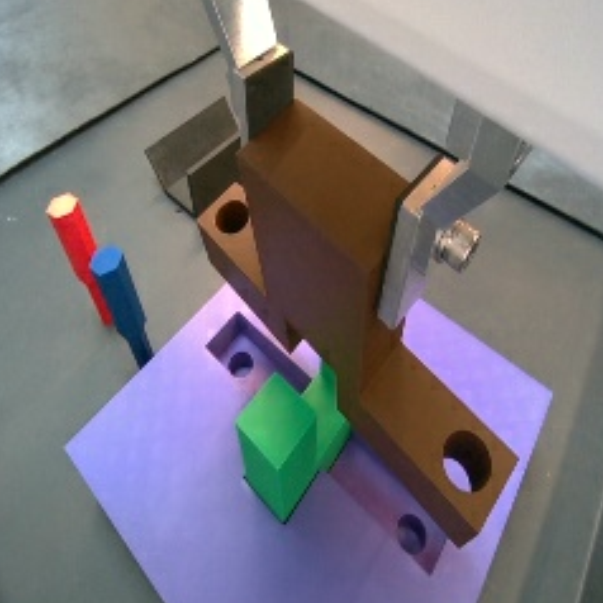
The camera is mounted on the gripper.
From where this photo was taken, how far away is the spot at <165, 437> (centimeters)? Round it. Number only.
25

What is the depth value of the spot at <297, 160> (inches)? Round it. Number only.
6

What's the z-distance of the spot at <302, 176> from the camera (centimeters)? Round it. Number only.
14

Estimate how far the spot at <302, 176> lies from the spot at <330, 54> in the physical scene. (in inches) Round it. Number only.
20

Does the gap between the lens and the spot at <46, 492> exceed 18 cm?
yes

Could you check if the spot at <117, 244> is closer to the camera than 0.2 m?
no

